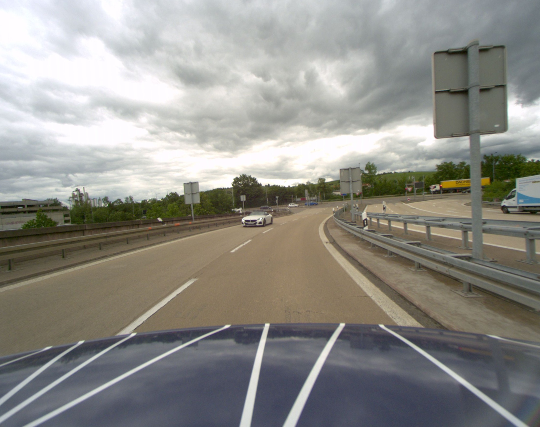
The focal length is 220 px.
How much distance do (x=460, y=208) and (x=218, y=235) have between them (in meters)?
32.9

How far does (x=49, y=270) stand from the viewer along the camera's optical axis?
6154 mm

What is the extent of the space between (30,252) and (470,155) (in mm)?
10093

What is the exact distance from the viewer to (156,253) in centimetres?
849

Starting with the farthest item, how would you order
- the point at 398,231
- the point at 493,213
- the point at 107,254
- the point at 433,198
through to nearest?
the point at 433,198 → the point at 493,213 → the point at 398,231 → the point at 107,254

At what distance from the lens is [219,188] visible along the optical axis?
63.5 meters

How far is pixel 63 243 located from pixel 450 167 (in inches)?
3749

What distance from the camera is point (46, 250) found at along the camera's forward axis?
20.1ft

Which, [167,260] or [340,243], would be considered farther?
[340,243]

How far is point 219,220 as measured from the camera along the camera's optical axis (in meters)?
18.1

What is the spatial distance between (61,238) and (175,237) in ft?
16.9

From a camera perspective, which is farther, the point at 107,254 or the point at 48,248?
the point at 107,254

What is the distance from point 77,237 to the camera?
27.3ft

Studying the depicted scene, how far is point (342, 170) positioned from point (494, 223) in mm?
9085

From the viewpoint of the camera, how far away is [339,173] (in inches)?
562

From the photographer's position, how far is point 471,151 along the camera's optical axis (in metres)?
3.83

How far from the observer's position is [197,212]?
5466cm

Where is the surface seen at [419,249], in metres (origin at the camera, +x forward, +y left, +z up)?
(5.98, -3.96, -0.95)

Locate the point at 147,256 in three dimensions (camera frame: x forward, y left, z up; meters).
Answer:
(8.08, 4.50, -1.56)

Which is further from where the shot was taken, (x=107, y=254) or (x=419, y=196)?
(x=419, y=196)

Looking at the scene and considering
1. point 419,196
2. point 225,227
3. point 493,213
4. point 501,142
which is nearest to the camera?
point 501,142

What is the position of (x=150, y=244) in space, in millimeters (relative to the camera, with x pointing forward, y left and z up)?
(10278, 5565, -1434)

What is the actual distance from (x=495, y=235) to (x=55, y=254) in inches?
430
